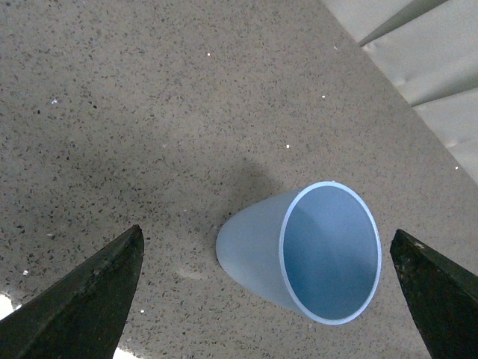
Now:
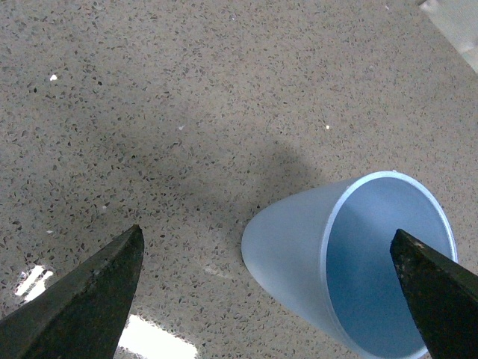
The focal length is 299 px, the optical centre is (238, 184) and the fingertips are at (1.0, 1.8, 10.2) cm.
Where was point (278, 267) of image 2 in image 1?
[247, 261]
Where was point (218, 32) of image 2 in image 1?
[196, 65]
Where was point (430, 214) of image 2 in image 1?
[361, 217]
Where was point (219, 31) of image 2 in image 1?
[196, 65]
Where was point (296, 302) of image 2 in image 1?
[262, 286]
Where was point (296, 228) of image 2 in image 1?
[261, 228]
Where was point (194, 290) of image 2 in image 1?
[175, 285]
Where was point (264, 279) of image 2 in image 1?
[236, 273]
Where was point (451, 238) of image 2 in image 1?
[378, 239]
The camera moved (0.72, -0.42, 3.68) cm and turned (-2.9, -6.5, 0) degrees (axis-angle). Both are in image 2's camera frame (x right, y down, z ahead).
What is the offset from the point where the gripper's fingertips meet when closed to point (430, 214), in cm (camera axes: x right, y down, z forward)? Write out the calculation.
Same point in image 1: (361, 217)
Lens distortion: small
Corrected for the turn = (361, 217) rotated by (2.9, 6.5, 0) degrees = (402, 203)
Disparity in x = 402 - 430 = -28 px
Pixels from centre = 402 - 238 = 164 px
Depth = (focal length × move right - pixels from centre × move ahead) / disparity = (299 × 0.72 - 164 × 3.68) / (-28) = (215.28 - 603.52) / (-28) = -388.24 / (-28) = 13.9 cm
Right of the camera = (x - centre x) × depth / focal length = (430 - 238) × 13.9 / 299 = 8.9 cm
Down from the camera = (y - centre y) × depth / focal length = (214 - 184) × 13.9 / 299 = 1.4 cm
From the fingertips = (right, down, depth) - fingertips = (8.9, 1.4, 13.9) - (1.0, 1.8, 10.2) = (7.9, -0.4, 3.7) cm
Between the fingers? no
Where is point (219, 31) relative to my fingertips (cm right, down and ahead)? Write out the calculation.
Same point in image 1: (196, 65)
Lens distortion: small
Corrected for the turn = (196, 65) rotated by (2.9, 6.5, 0) degrees = (230, 48)
Disparity in y = 48 - 31 = 17 px
Pixels from centre = 48 - 184 = -136 px
Depth = (focal length × move down - pixels from centre × move ahead) / disparity = (299 × (-0.42) - (-136) × 3.68) / 17 = (-125.58 - (-500.48)) / 17 = 374.9 / 17 = 22.1 cm
Right of the camera = (x - centre x) × depth / focal length = (219 - 238) × 22.1 / 299 = -1.4 cm
Down from the camera = (y - centre y) × depth / focal length = (31 - 184) × 22.1 / 299 = -11.3 cm
From the fingertips = (right, down, depth) - fingertips = (-1.4, -11.3, 22.1) - (1.0, 1.8, 10.2) = (-2.4, -13.1, 11.9) cm
Between the fingers? no
